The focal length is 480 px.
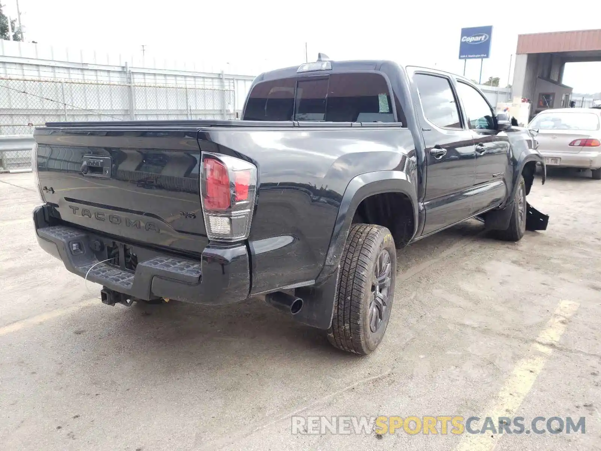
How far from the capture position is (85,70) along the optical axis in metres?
12.4

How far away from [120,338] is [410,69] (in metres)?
2.95

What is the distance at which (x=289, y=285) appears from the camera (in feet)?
8.42

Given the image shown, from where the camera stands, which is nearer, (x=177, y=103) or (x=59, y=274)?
(x=59, y=274)

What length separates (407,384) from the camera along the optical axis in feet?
9.37

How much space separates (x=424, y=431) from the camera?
2467 mm

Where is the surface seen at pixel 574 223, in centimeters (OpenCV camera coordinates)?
(397, -4, 695)

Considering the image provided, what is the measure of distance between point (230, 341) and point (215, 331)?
201mm

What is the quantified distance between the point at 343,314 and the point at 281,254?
702 mm

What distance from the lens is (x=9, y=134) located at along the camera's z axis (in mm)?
11445

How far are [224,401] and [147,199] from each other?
3.92 feet

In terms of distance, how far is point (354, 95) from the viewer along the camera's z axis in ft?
12.4

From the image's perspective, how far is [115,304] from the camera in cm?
396

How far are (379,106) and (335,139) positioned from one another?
1097 millimetres

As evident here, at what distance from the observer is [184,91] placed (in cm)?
1413

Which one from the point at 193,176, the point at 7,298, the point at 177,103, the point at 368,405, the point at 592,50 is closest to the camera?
the point at 193,176

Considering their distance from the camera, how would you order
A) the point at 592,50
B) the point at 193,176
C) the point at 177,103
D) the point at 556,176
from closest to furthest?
1. the point at 193,176
2. the point at 556,176
3. the point at 177,103
4. the point at 592,50

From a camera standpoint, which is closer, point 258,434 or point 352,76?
point 258,434

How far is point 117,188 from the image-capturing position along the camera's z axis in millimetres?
2643

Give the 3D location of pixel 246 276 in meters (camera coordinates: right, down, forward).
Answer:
(-0.26, 0.24, 2.29)

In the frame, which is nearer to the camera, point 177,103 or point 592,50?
point 177,103

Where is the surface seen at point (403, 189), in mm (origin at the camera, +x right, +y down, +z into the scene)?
(707, -248, 3281)

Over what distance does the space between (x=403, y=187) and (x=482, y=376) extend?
1.30 m
